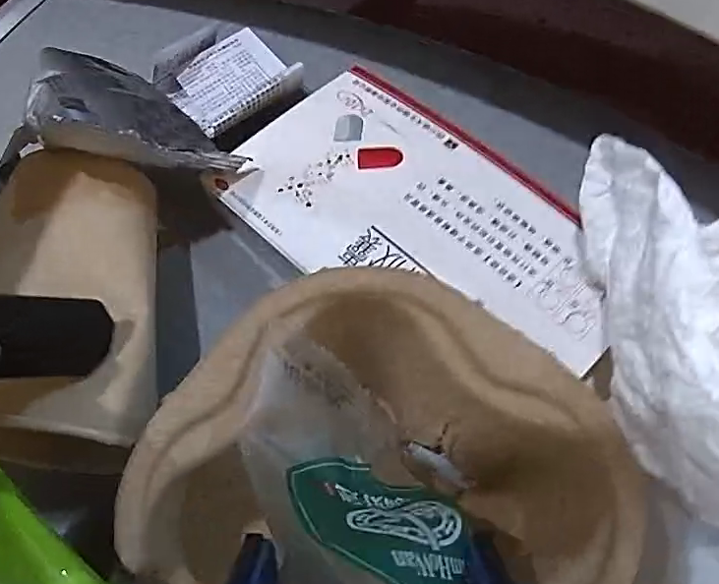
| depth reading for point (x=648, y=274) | 124 millimetres |
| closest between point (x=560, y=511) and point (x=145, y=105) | point (x=560, y=511) |
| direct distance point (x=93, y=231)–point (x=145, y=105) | 47 millimetres |
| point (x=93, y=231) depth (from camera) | 157 millimetres |
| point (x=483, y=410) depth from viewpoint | 130 millimetres |
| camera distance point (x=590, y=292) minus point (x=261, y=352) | 24 millimetres |
